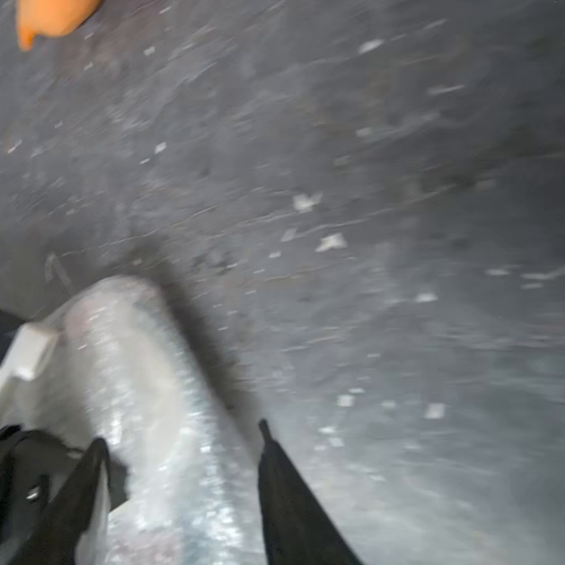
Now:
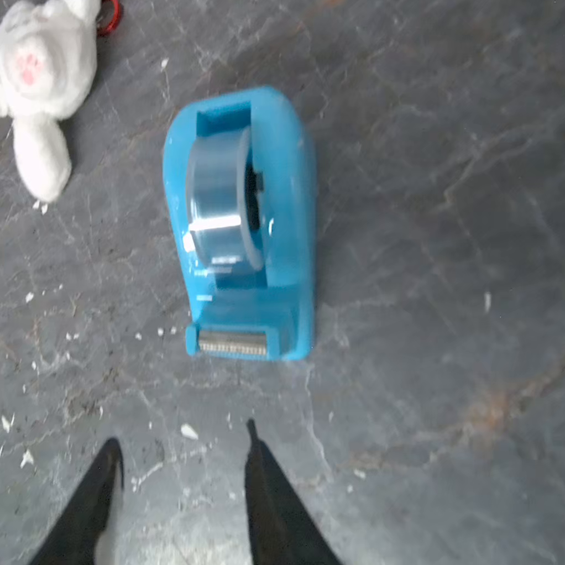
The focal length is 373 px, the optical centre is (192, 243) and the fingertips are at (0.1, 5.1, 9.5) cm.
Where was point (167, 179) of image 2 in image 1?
out of view
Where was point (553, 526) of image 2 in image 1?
out of view
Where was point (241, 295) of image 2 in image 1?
out of view
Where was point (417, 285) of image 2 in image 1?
out of view
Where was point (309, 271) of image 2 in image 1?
out of view
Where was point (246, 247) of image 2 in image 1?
out of view
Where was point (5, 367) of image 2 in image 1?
[312, 137]
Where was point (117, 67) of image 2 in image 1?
out of view
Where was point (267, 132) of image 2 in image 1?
out of view
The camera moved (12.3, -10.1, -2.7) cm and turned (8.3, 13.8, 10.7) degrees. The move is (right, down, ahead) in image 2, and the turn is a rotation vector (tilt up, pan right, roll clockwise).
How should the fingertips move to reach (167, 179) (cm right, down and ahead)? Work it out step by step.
Match in image 1: out of view, so can't triangulate
Depth ≈ 14.8 cm
Right of the camera ≈ -1.0 cm
Down from the camera ≈ -2.3 cm
Offset = (right, down, depth) − fingertips = (-1.0, -2.3, 14.8) − (0.1, 5.1, 9.5) = (-1.1, -7.4, 5.3) cm
Would the fingertips close on that exact spot? no
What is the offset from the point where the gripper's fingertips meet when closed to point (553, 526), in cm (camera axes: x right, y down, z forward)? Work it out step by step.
Match in image 1: out of view, so can't triangulate
Depth ≈ 12.4 cm
Right of the camera ≈ 12.1 cm
Down from the camera ≈ 8.8 cm
Offset = (right, down, depth) − fingertips = (12.1, 8.8, 12.4) − (0.1, 5.1, 9.5) = (12.0, 3.7, 2.9) cm
Would the fingertips close on that exact spot? no
